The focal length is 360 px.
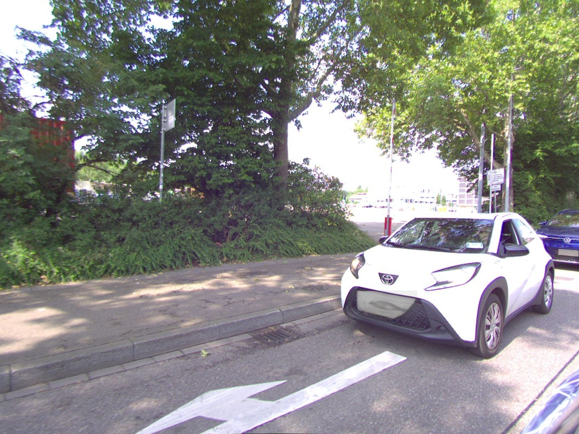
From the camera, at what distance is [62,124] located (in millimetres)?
7454

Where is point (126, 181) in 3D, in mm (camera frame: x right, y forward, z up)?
(-3517, 7626, 733)

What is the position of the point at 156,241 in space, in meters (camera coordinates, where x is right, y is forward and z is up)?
(-2.65, 7.06, -0.46)

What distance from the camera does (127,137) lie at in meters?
7.56

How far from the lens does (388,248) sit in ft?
15.1

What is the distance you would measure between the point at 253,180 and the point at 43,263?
17.9 ft

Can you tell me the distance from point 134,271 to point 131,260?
0.75ft

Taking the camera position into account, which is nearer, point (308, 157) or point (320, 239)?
point (320, 239)

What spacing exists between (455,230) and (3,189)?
290 inches

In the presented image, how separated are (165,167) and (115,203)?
1633 mm

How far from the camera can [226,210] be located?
336 inches

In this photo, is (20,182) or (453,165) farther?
(453,165)

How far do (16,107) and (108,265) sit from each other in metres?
3.89

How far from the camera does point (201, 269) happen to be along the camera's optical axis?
729cm

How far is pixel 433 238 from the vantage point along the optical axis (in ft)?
20.3

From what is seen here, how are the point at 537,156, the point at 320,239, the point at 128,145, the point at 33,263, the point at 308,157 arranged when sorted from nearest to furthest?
the point at 33,263
the point at 128,145
the point at 320,239
the point at 308,157
the point at 537,156

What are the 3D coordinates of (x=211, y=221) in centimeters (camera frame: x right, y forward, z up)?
(-180, 820, -9)

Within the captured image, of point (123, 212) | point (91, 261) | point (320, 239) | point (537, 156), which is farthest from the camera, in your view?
point (537, 156)

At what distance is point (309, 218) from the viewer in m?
10.7

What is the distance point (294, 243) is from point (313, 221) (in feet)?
4.72

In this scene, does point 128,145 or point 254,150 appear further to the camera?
point 254,150

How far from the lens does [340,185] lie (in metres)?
11.4

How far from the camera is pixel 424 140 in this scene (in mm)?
29253
